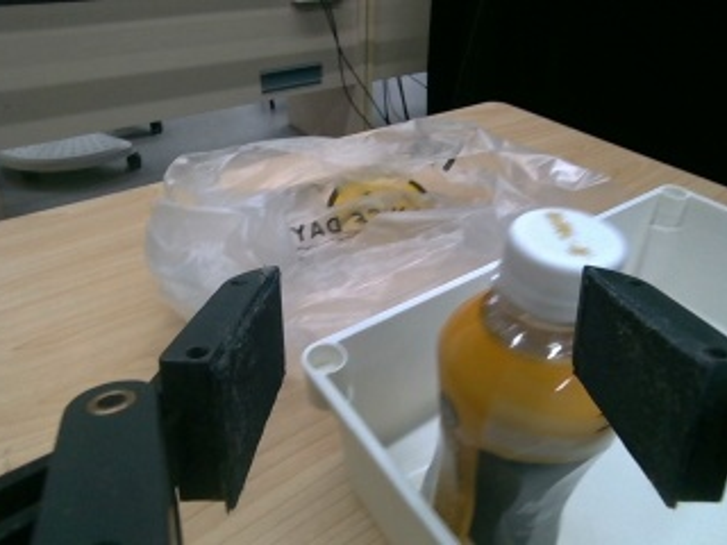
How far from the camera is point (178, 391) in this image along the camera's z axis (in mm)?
68

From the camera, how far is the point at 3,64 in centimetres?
114.0

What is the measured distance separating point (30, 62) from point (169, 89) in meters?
0.316

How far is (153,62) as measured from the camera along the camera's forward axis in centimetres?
131.1

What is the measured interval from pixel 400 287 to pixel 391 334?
0.076 ft

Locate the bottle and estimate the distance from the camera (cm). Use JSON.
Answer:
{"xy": [514, 398], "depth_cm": 12.7}

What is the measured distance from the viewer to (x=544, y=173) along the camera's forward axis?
1.237 ft

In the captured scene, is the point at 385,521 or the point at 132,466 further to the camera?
the point at 385,521

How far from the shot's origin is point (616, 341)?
0.082 m

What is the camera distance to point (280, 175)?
0.384 m

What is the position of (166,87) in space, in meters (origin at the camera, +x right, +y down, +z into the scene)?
(-0.537, -0.507, 1.360)

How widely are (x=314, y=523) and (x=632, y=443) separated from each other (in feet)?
0.624

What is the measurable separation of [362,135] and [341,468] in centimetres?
26.5

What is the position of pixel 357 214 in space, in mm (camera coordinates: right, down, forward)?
(-4, -47, 405)

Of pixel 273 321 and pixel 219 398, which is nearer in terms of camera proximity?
pixel 219 398

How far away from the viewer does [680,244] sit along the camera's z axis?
1.116 ft

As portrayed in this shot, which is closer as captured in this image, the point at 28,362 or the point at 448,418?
the point at 448,418

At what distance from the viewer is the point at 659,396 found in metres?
0.072
